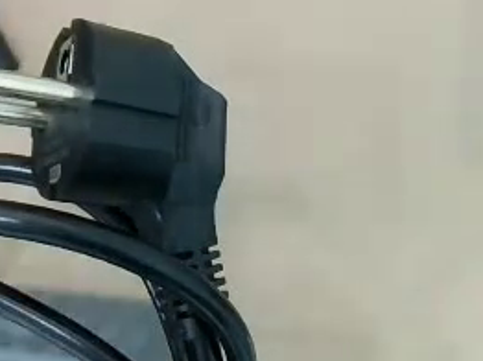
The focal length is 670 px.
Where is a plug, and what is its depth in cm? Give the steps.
Pixel: (128, 126)
Endpoints: (76, 203), (150, 38)
Apparent span = sqrt((150 - 76)^2 + (203 - 38)^2) = 181 px
True span ≈ 3.2 cm
Distance from the camera = focal length * true span / apparent span = 670 * 3.2 / 181 = 11.8 cm
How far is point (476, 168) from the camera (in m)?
0.368
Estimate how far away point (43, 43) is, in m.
0.368
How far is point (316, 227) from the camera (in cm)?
38.4
